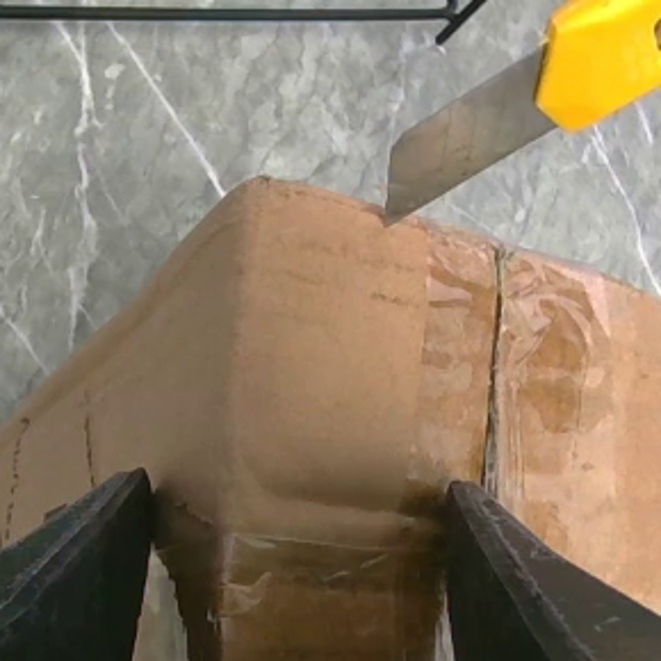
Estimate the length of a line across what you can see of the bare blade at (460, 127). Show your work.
Actual size ≈ 1.1 cm
Edge pixels: (448, 106), (484, 166)
Size in the image = √((484 − 448)² + (166 − 106)²) = 70 px
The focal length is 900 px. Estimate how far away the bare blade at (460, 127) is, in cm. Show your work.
Depth = focal length × actual size ÷ size in the image = 900 × 1.1 ÷ 70 = 14.1 cm
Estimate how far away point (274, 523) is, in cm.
12.7
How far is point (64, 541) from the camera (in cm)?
11.0
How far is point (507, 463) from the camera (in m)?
0.15
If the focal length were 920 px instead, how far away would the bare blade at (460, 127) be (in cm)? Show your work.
Depth = focal length × actual size ÷ size in the image = 920 × 1.1 ÷ 70 = 14.5 cm
